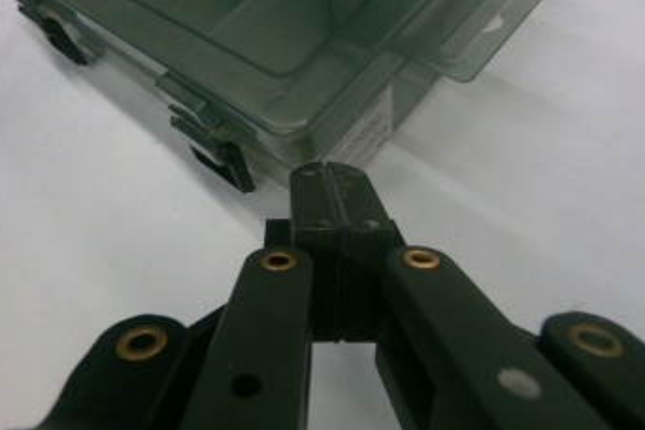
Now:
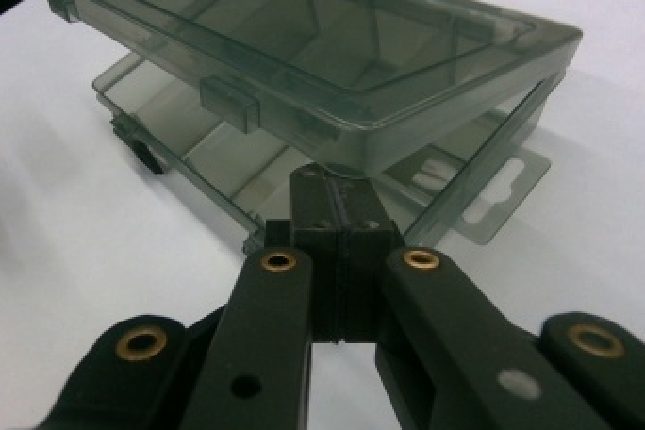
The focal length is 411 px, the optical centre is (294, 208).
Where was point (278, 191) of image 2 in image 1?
hidden
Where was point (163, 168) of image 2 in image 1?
[87, 59]
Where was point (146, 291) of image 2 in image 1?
[66, 195]
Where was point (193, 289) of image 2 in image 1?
[122, 188]
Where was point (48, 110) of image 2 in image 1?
out of view
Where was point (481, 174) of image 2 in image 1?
[465, 2]
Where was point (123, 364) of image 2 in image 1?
on the gripper
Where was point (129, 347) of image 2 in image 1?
on the gripper
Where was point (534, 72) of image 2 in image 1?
out of view
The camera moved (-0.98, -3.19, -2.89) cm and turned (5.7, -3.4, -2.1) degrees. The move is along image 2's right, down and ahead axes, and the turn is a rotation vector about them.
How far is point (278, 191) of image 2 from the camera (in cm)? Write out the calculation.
In image 1: hidden, so can't triangulate
Depth ≈ 20.6 cm
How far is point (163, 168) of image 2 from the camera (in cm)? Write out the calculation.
In image 1: (87, 59)
Lens distortion: small
Without the rotation = (87, 59) rotated by (-5.7, 3.4, 2.1) degrees = (127, 101)
Parallax in y = 101 - 168 = -67 px
Pixels from centre = 101 - 208 = -107 px
Depth = (focal length × move down - pixels from centre × move ahead) / parallax = (411 × (-3.19) - (-107) × (-2.89)) / (-67) = (-1311.09 - 309.23) / (-67) = -1620.32 / (-67) = 24.2 cm
